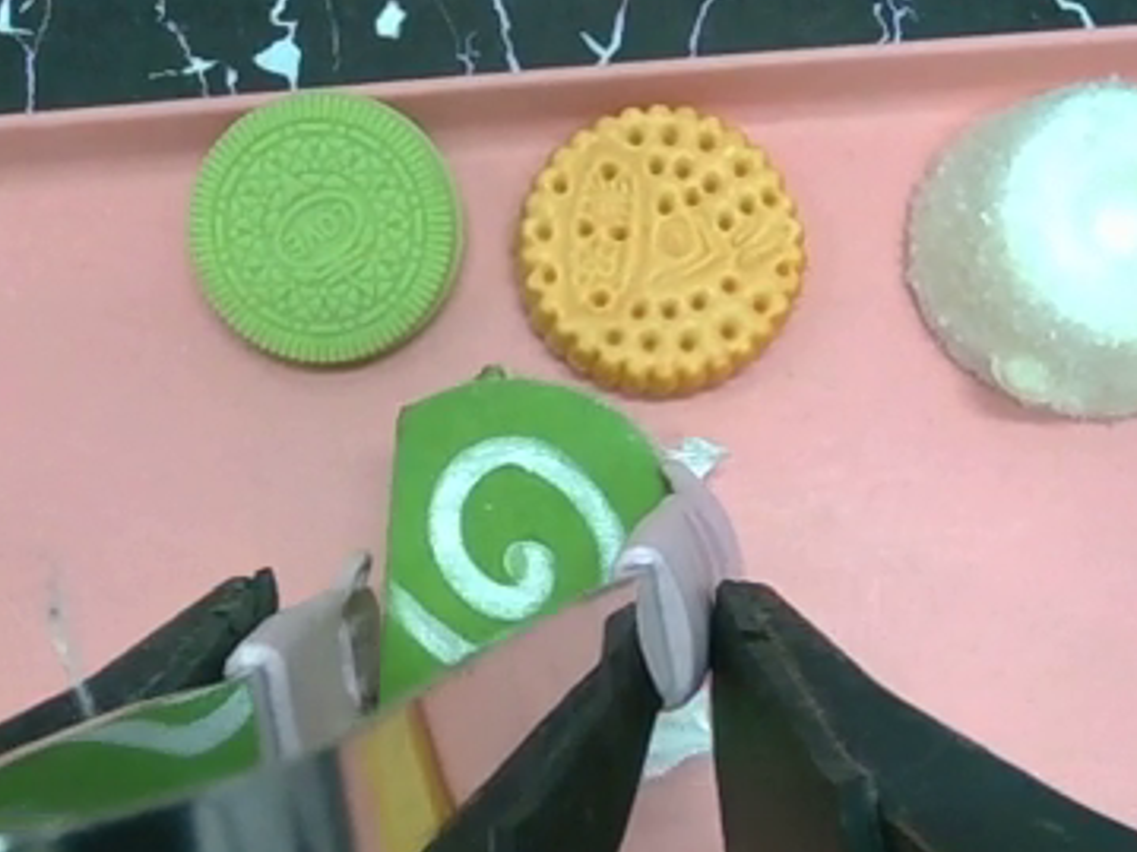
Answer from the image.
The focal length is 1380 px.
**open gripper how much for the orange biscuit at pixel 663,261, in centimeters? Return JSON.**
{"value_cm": 4.8}

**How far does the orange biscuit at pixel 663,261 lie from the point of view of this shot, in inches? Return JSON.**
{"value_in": 8.9}

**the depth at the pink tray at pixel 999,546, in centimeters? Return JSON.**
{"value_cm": 22.8}

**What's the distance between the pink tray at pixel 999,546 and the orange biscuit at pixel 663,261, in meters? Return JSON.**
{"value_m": 0.073}

